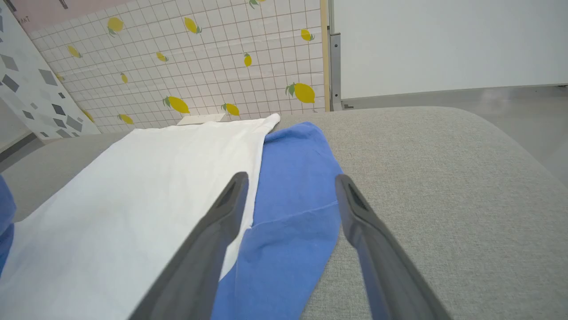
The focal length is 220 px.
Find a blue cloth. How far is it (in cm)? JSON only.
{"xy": [267, 286], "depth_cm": 18.2}
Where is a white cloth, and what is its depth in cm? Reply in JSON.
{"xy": [101, 237], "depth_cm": 26.4}
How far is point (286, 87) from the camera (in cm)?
90.9
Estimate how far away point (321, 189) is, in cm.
26.8
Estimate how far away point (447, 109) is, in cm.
40.2
